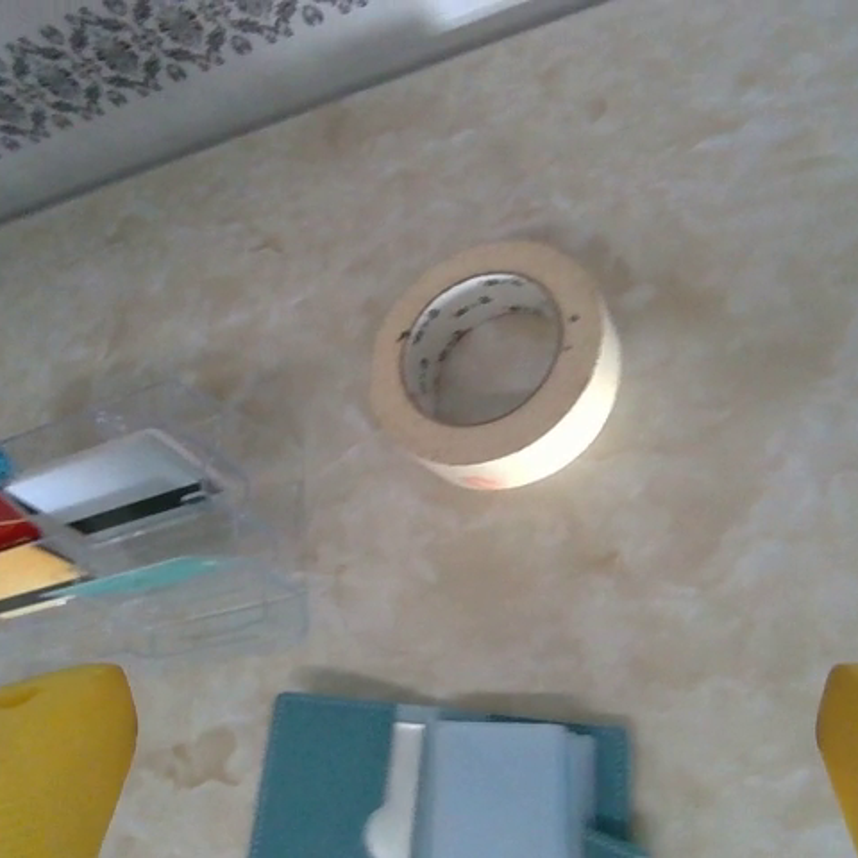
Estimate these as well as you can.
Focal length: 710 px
Is the tape roll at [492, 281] on the gripper's line, within 3 cm?
a) No
b) Yes

b)

How far does the hand need to go straight ahead to be even with the tape roll?
a) 54.2 cm
b) 108.0 cm
c) 13.6 cm
d) 27.2 cm

d)

